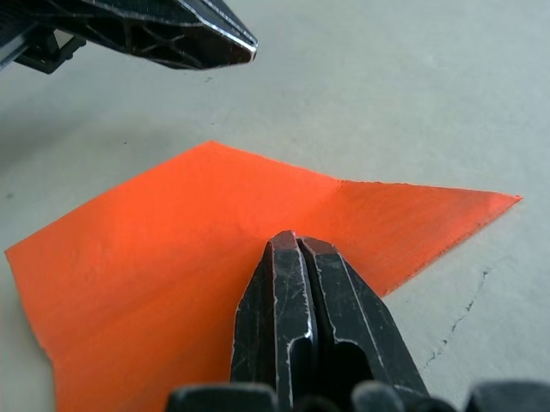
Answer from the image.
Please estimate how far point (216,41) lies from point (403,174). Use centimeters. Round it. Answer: Close to 8 centimeters.
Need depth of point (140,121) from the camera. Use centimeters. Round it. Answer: About 17 centimeters from the camera.
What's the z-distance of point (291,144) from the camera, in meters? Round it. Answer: Close to 0.14 meters.
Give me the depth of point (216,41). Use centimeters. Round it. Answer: Its depth is about 11 centimeters.
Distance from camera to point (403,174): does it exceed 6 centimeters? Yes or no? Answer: Yes.
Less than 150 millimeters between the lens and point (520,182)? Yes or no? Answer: Yes.
